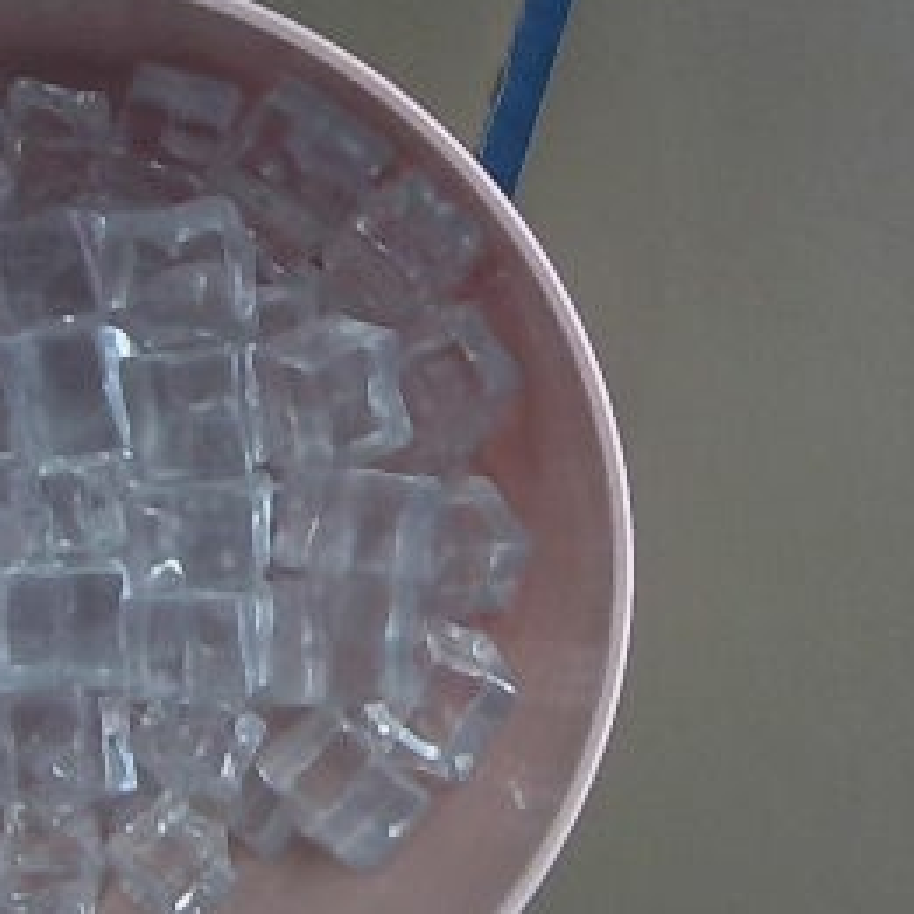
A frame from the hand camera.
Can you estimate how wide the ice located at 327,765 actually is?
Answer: 1.2 in
